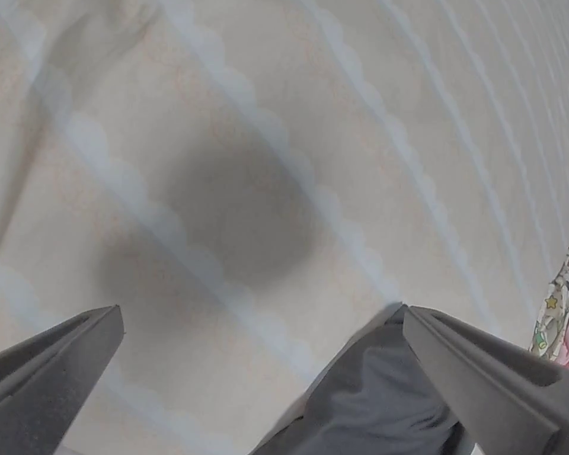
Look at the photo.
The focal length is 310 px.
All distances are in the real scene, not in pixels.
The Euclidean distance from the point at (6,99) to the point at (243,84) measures 11.9 cm.
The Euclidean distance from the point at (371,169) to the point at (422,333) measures 13.5 cm.
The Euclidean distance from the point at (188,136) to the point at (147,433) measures 17.1 cm.
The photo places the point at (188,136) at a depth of 14.3 cm.
